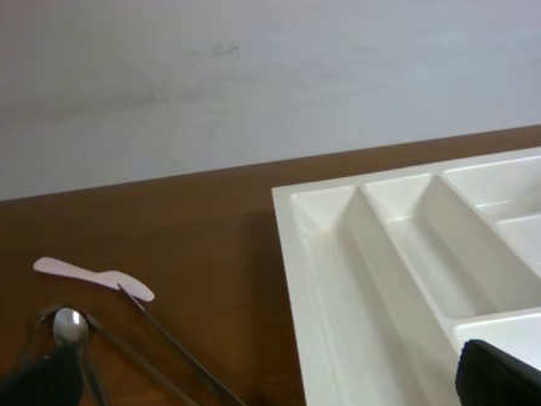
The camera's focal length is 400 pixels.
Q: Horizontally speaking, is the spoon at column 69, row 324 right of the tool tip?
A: Nope
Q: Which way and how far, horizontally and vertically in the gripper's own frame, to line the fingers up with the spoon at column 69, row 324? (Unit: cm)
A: It's 17.5cm to the left and 15.8cm down in the gripper's frame.
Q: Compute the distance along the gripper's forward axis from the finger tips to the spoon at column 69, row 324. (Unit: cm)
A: 19.8cm from the fingertips.
